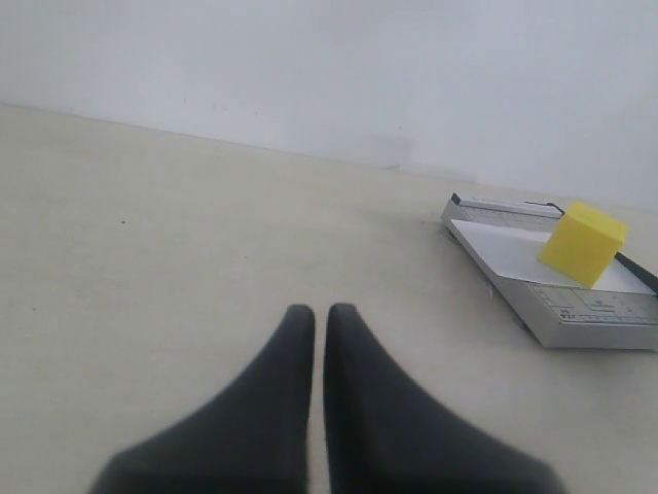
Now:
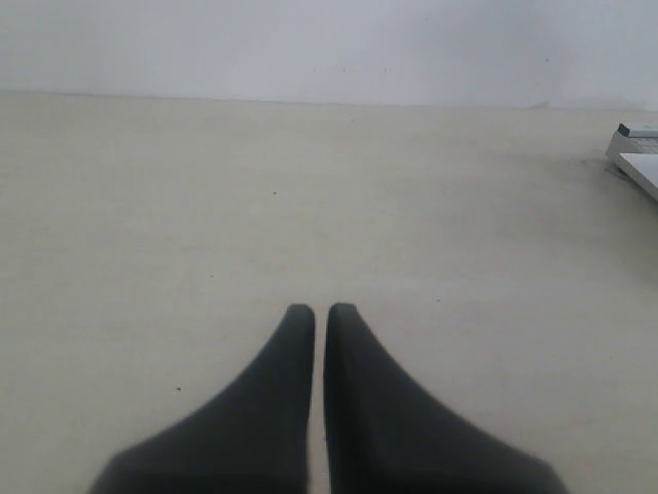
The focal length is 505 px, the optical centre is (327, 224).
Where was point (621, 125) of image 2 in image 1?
[454, 194]
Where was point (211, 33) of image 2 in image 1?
[72, 48]
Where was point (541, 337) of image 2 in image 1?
hidden
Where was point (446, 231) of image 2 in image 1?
[297, 277]
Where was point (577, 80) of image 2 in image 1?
[423, 150]
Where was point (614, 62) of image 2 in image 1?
[453, 139]
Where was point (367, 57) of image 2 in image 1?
[238, 99]
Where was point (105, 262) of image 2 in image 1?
out of view
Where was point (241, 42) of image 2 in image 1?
[105, 63]
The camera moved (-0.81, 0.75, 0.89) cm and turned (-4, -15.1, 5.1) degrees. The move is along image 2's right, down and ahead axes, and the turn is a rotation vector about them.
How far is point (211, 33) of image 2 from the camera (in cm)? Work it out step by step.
Match in image 1: (72, 48)
Lens distortion: small
With the camera's turn undone = (72, 48) rotated by (4, 15.1, -5.1) degrees = (204, 42)
Shift in y = 42 - 33 = 9 px, too small to triangulate
Estimated depth ≈ 61.9 cm
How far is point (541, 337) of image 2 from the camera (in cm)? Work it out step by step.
Match in image 1: hidden, so can't triangulate
Estimated depth ≈ 35.7 cm
